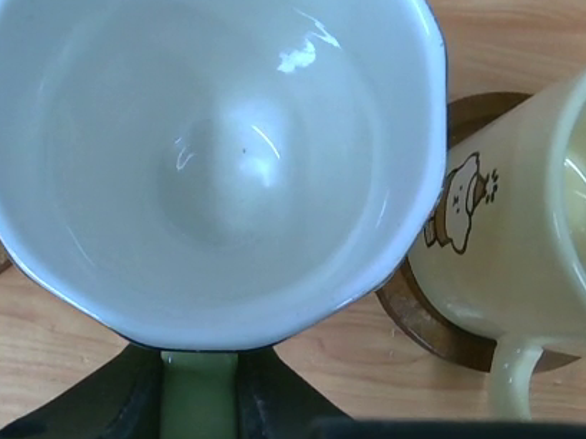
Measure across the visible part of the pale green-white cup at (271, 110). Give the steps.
True size ≈ 7.8 cm
Endpoints: (33, 278), (424, 4)
Apparent size = √((424 - 33)² + (278 - 4)²) = 477 px
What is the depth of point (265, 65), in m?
0.12
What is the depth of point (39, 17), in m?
0.10
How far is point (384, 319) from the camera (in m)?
0.22
